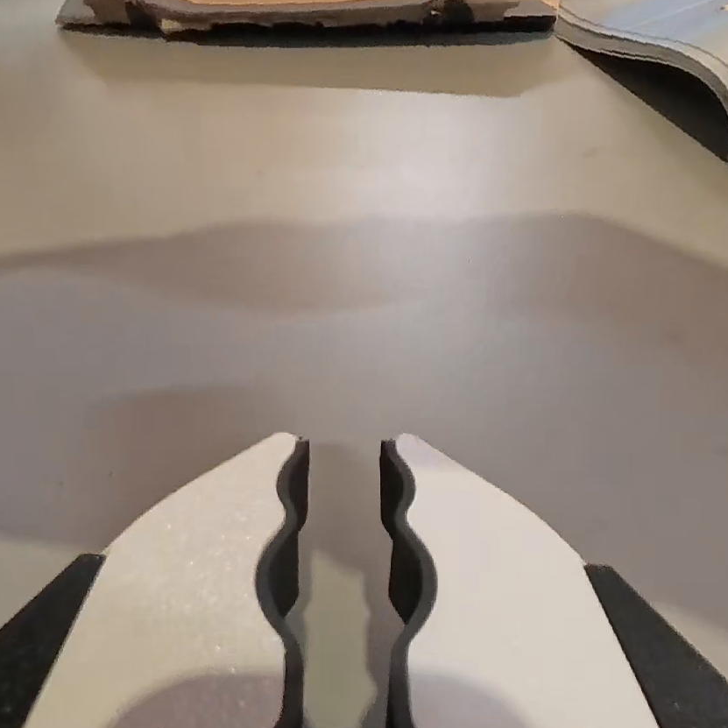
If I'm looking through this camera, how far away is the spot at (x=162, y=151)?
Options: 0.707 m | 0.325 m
0.325 m
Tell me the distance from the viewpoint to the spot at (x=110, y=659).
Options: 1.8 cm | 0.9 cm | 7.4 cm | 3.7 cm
7.4 cm
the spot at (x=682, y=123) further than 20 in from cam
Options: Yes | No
No
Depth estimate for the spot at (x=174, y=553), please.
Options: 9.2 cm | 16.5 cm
9.2 cm
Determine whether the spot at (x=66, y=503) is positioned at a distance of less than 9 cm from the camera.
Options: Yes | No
No
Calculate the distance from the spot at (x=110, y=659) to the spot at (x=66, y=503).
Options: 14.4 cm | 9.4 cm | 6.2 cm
14.4 cm
